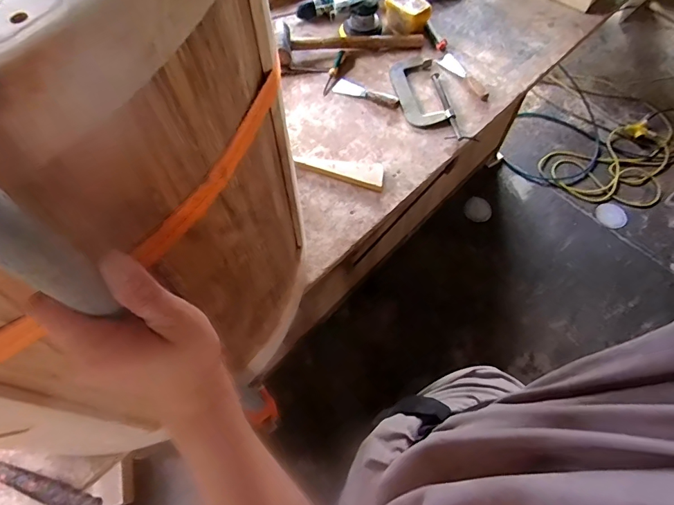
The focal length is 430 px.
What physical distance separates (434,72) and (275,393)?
3.627 ft

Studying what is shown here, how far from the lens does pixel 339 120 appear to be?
0.942 m

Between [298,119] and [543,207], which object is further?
[543,207]

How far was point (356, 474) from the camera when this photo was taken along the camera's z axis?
1.760 feet

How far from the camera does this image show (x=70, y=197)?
23.7 centimetres

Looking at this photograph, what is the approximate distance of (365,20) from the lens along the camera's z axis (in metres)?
0.992

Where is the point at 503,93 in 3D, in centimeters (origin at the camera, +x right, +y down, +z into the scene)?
(37.4, -35.8, 95.6)

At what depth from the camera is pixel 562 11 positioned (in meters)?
1.043

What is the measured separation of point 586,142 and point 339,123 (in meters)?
1.437

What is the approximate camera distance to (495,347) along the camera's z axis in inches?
62.93

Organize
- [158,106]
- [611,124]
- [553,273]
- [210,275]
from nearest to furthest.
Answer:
1. [158,106]
2. [210,275]
3. [553,273]
4. [611,124]

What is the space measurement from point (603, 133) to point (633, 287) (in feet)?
2.587

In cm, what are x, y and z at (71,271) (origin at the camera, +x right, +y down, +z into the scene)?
(-13.4, 1.0, 21.5)

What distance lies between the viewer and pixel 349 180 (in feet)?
2.799

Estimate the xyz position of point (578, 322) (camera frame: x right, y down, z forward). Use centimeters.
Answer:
(87.7, 25.3, 154.8)

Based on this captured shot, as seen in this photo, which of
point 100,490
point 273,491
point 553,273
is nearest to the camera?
point 273,491

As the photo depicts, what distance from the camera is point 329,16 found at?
1.025m

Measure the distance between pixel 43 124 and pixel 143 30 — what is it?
0.222 feet

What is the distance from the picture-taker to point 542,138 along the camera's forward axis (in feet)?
6.091

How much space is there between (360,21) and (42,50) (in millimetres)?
943

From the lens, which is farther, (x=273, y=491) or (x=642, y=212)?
(x=642, y=212)

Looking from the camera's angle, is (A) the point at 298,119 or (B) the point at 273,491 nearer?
(B) the point at 273,491

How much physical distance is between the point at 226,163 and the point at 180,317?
5.85 inches
